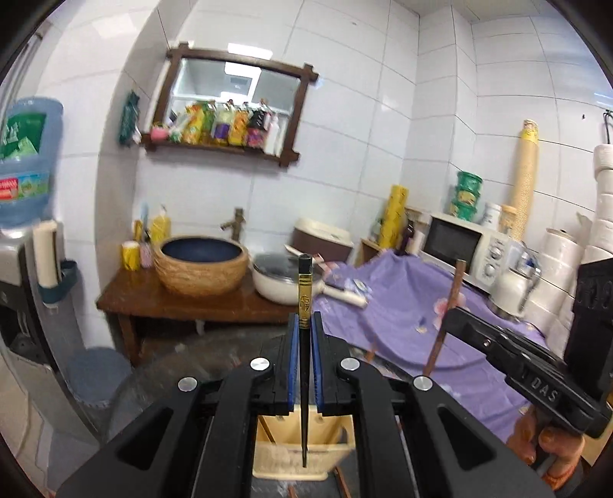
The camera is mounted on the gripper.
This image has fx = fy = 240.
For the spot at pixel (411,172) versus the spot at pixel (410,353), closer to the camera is the spot at pixel (410,353).
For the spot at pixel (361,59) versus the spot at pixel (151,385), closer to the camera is the spot at pixel (151,385).
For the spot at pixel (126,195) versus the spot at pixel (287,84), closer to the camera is the spot at pixel (126,195).
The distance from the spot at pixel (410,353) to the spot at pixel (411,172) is 41.3 inches.
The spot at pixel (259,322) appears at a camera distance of 31.1 inches.
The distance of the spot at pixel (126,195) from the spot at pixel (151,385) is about 32.3 inches.
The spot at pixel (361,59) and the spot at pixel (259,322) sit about 58.7 inches from each other.
